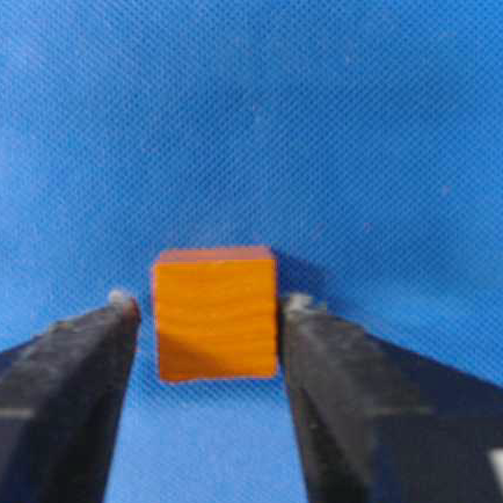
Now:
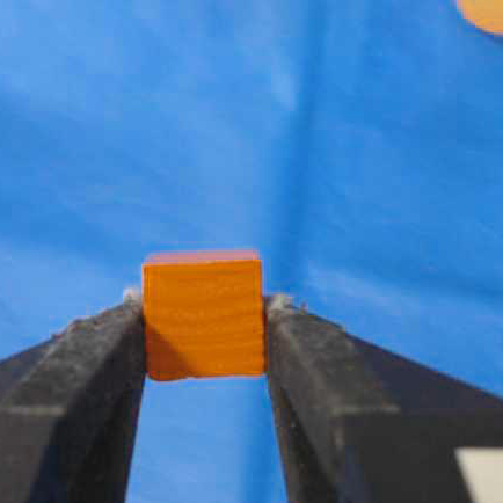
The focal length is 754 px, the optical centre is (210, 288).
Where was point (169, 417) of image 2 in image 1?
out of view
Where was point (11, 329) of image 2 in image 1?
out of view
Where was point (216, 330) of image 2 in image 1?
moved
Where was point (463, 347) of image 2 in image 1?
[235, 483]
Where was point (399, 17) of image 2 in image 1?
out of view
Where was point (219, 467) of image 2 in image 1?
out of view
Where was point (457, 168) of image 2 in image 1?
[140, 128]
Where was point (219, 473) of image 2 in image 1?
out of view
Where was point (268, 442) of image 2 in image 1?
out of view
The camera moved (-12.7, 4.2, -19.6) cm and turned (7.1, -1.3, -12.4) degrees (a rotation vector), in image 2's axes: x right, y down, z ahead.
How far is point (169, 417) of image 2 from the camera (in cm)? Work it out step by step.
In image 1: out of view, so can't triangulate
Depth by eye ≈ 38.0 cm
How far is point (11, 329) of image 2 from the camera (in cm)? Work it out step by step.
In image 1: out of view, so can't triangulate
Depth by eye ≈ 38.0 cm
